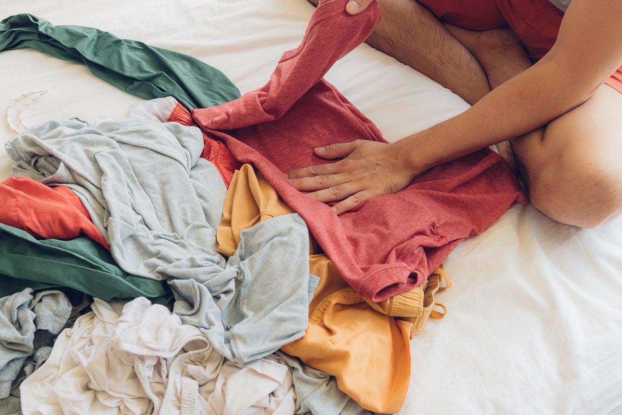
Question: Judging from the image, how far is the gray heather fabric at (177,227) from pixel (2,43)? A rough figure will do. Tell me briefly.
Answer: Close to 0.62 m.

Question: Compute the depth of the gray heather fabric at (177,227) in camera coordinates. A rough figure will do. Tell me briefly.
Answer: About 0.99 m from the camera.

Question: Give me the depth of pixel (53,238). A rough figure will do. Tell me briefly.
Answer: 0.93 m or so.

Question: How much farther off is pixel (2,43) than pixel (305,65)? A rough figure will do. Tell me briefly.
Answer: 0.18 m.

Question: Estimate the real-world distance between pixel (160,164) and pixel (305,65). A rough figure will do. Tell me briefly.
Answer: approx 0.30 m

Question: Tell me the distance from the viewpoint to pixel (160,164). A rough figure will do. Tell me briefly.
Answer: Close to 1.04 m.

